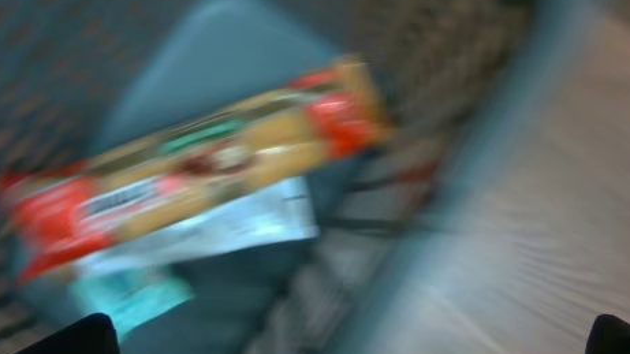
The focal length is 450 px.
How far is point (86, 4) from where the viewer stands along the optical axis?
1.049 feet

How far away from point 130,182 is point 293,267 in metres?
0.162

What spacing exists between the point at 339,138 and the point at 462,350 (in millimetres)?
251

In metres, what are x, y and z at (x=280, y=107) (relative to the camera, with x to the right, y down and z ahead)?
(-0.030, -0.063, 0.405)

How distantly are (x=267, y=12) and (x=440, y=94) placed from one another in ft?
0.708

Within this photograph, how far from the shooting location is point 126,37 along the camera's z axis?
0.378m

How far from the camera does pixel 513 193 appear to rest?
46.3 cm

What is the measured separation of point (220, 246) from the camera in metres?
0.388

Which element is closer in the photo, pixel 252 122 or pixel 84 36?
pixel 84 36

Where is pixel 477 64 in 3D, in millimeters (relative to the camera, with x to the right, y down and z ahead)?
(97, -67, 258)

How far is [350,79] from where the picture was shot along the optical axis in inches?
16.68

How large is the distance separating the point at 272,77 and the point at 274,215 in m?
0.139

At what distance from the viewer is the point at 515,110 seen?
0.187 metres

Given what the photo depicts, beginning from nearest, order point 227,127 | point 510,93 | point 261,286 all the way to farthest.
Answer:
point 510,93 < point 227,127 < point 261,286

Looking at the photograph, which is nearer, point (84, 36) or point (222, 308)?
point (84, 36)

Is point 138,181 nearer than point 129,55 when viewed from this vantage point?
Yes

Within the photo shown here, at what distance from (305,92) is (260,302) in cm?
20.0

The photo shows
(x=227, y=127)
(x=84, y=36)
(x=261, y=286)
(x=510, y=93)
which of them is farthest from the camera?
(x=261, y=286)

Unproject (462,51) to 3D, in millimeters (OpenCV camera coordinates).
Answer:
(97, -82, 286)

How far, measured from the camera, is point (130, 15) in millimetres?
364

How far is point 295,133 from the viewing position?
39.6cm

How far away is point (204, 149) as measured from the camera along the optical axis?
1.232 ft

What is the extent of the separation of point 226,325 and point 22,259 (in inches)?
7.41
